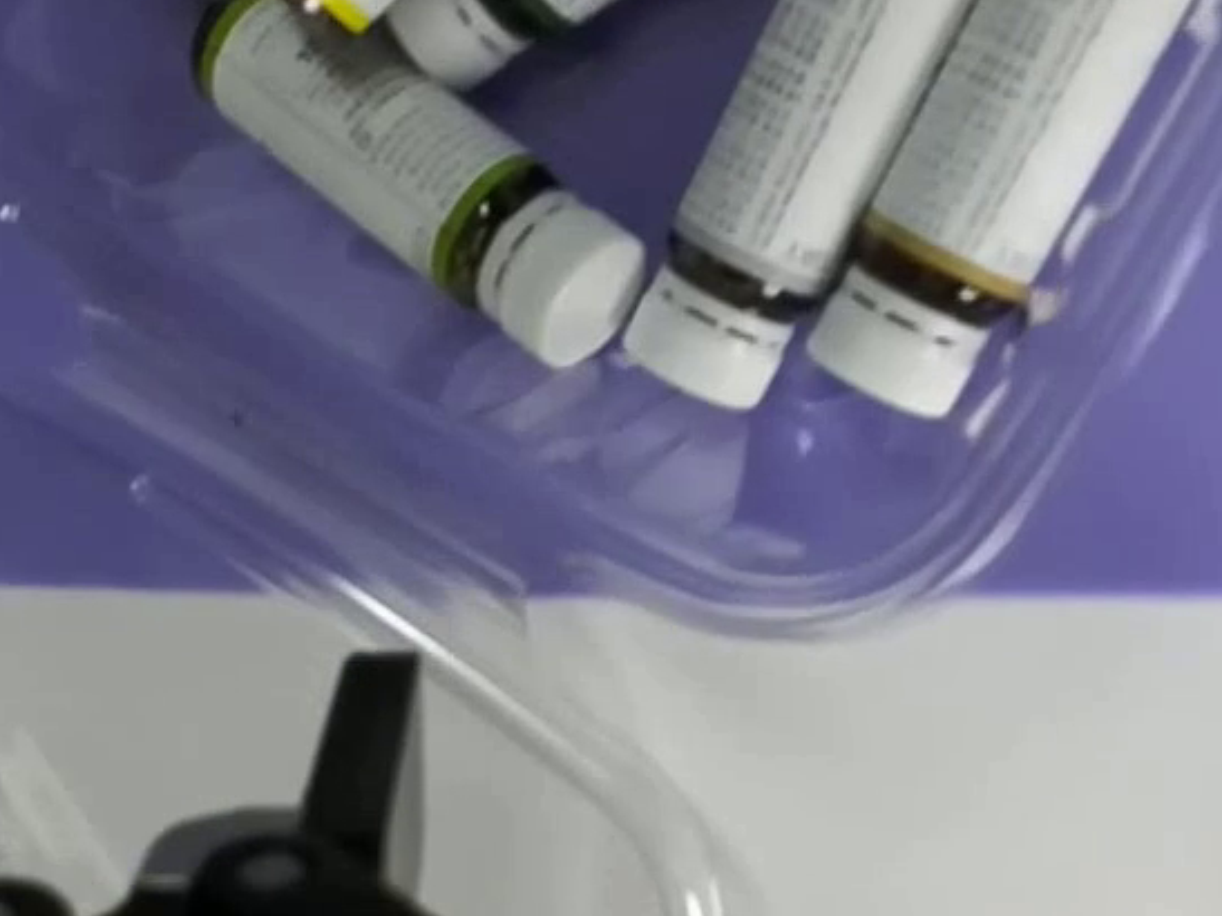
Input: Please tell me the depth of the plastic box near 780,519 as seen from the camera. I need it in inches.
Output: 10.1
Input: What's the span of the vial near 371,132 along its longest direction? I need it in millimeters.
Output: 81
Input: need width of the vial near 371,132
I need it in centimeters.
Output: 2.4
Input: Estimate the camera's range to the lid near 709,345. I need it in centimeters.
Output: 23.4
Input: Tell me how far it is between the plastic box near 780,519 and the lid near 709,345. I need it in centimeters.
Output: 3.7
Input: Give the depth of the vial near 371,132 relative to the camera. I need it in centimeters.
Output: 24.1
